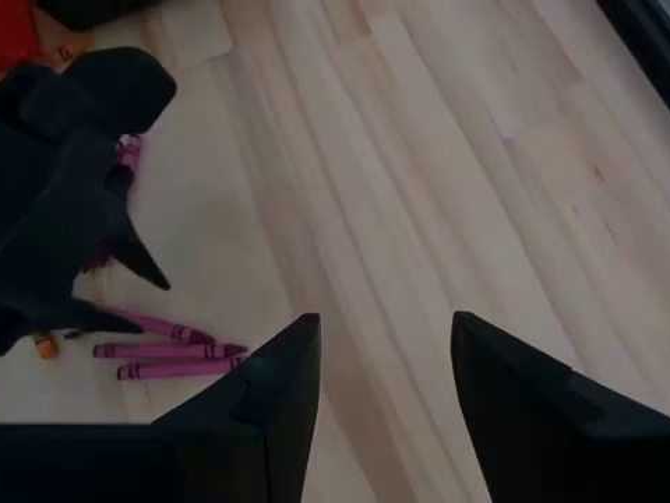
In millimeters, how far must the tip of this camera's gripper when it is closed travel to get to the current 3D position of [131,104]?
156

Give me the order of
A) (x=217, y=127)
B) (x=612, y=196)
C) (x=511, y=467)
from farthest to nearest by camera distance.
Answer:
1. (x=217, y=127)
2. (x=612, y=196)
3. (x=511, y=467)

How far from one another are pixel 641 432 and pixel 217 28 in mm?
358

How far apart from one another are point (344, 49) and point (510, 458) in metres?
0.304

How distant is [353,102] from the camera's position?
309mm

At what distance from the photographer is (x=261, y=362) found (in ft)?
0.255

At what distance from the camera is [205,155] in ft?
1.003

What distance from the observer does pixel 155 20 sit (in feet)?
1.116

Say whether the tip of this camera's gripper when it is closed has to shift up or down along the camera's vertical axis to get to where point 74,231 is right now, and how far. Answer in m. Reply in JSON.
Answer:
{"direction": "up", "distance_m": 0.025}

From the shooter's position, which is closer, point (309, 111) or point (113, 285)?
point (113, 285)

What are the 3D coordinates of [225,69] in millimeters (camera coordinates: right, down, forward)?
(-78, -130, 324)

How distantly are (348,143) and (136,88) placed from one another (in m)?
0.141

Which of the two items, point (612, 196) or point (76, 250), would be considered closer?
point (76, 250)

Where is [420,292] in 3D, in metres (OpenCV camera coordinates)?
(0.051, 0.025, 0.270)

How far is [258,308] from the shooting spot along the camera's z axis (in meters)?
0.275

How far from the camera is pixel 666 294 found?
0.852 ft

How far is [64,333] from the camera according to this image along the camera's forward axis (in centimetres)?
27.9

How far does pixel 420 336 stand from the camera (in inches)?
10.37

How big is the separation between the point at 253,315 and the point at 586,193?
220mm

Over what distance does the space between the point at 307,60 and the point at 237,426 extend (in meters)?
0.307

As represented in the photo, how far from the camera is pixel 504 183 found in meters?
0.286

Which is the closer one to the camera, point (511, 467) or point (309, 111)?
point (511, 467)

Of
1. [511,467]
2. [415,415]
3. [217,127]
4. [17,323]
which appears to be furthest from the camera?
[217,127]

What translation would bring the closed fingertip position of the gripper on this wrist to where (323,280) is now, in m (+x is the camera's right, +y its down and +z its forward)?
(-0.020, -0.001, 0.168)

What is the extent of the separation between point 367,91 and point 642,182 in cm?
18.7

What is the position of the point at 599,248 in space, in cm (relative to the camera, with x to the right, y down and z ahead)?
(16.1, -0.2, 27.0)

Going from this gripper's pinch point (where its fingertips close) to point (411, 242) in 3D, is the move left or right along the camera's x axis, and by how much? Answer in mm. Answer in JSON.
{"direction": "right", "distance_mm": 34}
